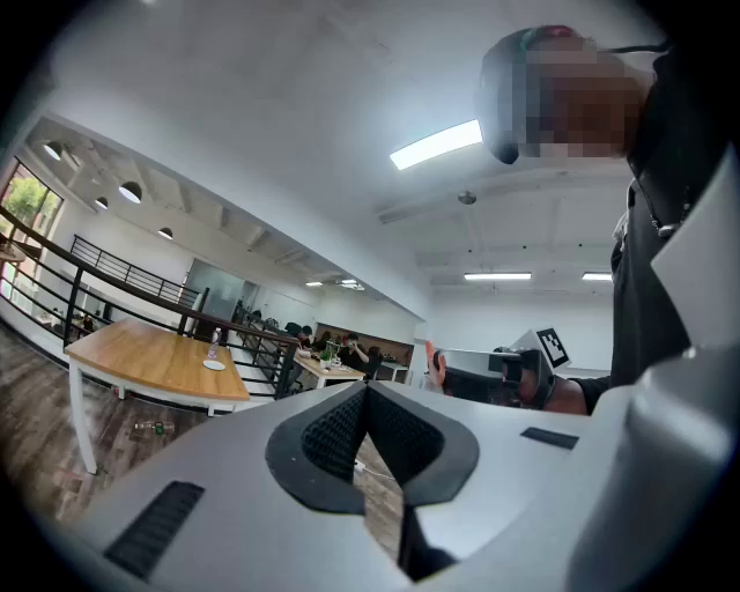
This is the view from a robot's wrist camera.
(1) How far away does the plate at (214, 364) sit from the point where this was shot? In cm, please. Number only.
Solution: 91
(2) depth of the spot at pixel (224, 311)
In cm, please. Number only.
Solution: 602
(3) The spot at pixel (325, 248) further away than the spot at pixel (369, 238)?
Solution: Nope
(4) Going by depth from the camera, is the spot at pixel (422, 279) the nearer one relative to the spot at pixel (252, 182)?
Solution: Nope
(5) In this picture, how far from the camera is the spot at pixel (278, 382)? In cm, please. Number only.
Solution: 188
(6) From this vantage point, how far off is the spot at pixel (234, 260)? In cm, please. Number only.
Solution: 566
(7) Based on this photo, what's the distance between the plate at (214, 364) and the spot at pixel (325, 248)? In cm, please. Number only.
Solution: 175
